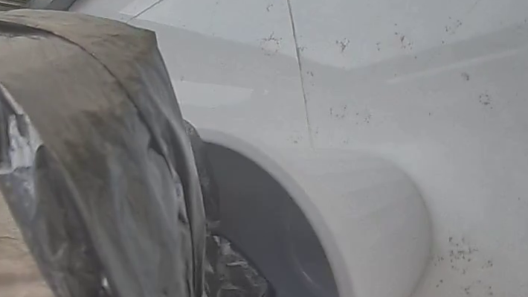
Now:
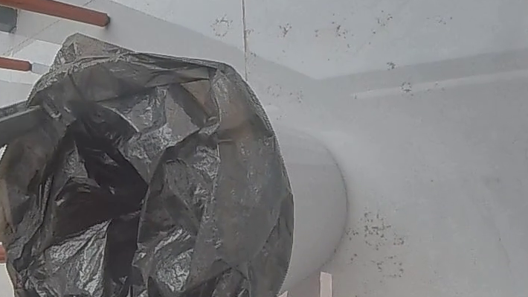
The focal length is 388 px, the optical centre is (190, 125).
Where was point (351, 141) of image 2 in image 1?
[428, 160]
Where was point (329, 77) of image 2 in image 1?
[397, 93]
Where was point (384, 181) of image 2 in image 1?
[467, 202]
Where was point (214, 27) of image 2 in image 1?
[261, 45]
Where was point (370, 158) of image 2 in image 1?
[450, 178]
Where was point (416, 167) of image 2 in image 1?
[500, 184]
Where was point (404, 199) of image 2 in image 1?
[490, 219]
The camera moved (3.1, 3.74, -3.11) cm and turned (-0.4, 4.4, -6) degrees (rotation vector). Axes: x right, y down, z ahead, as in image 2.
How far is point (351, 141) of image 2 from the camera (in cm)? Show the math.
Same point in image 1: (428, 160)
Lens distortion: too large to triangulate
Estimated depth ≈ 38.4 cm
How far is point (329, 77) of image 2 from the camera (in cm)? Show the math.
Same point in image 1: (397, 93)
Lens distortion: too large to triangulate
Estimated depth ≈ 40.6 cm
